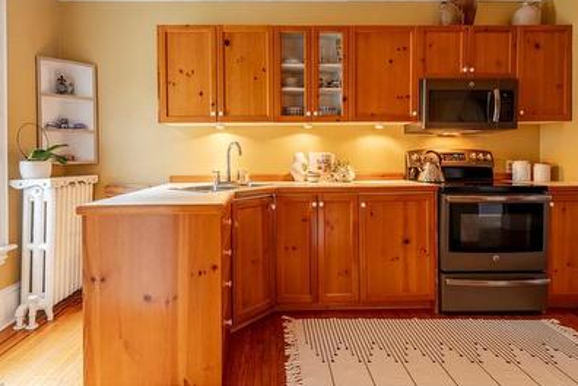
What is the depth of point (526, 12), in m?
3.16
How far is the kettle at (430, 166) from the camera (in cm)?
302.1
